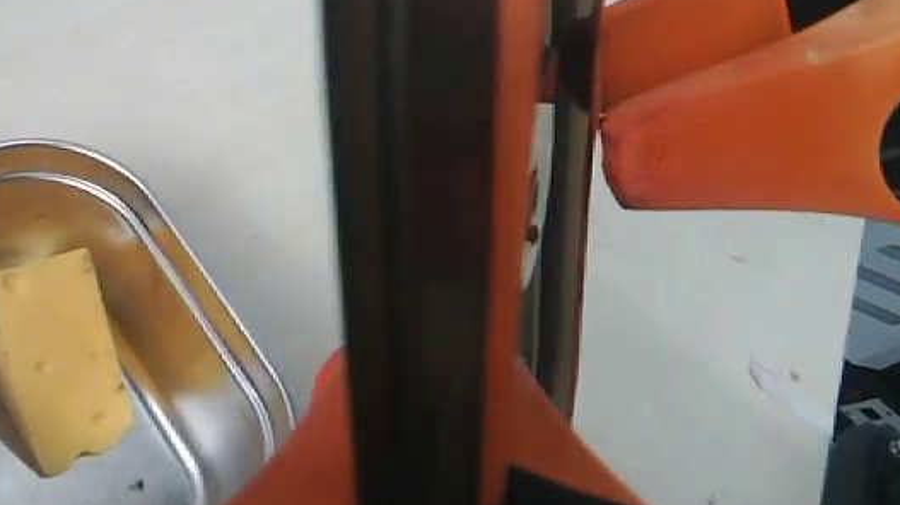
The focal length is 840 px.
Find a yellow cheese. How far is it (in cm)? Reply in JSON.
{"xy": [33, 318], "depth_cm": 25.7}
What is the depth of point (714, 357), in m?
0.45
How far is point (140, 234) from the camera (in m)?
0.28
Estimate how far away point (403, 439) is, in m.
0.07
